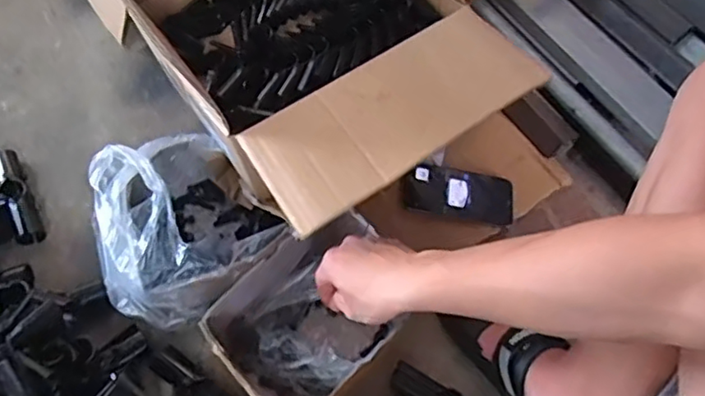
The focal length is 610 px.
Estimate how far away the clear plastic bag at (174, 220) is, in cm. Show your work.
Edges: (185, 133), (185, 327)
Real size parallel to the image plane ~ 22.5 cm
Apparent size = 327 - 133 = 194 px
Distance = focal length * real size / apparent size = 610 * 22.5 / 194 = 70.7 cm
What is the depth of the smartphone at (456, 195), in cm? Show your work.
Edges: (400, 184), (513, 207)
Real size parallel to the image plane ~ 15.2 cm
Apparent size = sqrt((513 - 400)**2 + (207 - 184)**2) = 115 px
Distance = focal length * real size / apparent size = 610 * 15.2 / 115 = 80.6 cm
